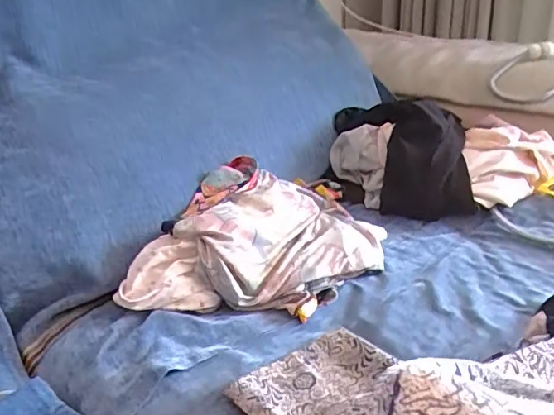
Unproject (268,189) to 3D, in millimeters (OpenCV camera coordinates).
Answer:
(-11, -24, 698)

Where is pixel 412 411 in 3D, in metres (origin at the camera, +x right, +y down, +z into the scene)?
(0.036, 0.054, 0.139)

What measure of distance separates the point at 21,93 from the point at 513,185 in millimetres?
661

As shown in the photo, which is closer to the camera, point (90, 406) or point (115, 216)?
point (90, 406)

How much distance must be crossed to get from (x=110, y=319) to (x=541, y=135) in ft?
2.21

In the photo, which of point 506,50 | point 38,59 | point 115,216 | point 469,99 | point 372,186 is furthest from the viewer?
point 506,50

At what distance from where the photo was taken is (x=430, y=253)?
0.67 metres

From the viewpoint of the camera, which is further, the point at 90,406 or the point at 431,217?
the point at 431,217

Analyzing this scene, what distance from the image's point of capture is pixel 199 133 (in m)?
0.72

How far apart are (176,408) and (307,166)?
1.534 ft

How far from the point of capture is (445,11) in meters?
1.51

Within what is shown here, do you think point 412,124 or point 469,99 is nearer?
point 412,124

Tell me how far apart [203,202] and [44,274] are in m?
0.20

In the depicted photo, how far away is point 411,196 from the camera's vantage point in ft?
2.43

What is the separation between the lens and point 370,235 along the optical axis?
671 millimetres

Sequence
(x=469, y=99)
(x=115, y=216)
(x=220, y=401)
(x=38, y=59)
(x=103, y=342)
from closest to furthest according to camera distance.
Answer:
(x=220, y=401) < (x=103, y=342) < (x=115, y=216) < (x=38, y=59) < (x=469, y=99)

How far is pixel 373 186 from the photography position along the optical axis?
784 mm

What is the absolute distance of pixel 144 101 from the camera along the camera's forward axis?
737 millimetres

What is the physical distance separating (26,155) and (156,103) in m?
0.20

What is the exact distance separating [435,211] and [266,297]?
0.30m

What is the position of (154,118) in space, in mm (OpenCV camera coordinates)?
(-165, -120, 706)

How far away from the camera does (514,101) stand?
904mm

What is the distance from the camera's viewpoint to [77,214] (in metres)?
0.59
